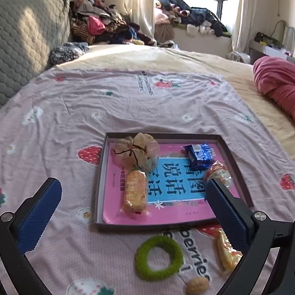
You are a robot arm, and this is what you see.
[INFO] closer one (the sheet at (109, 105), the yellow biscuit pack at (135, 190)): The yellow biscuit pack.
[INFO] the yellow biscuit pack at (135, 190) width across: 0.040 metres.
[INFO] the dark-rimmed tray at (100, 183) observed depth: 0.319 metres.
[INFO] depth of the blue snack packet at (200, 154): 0.379 metres.
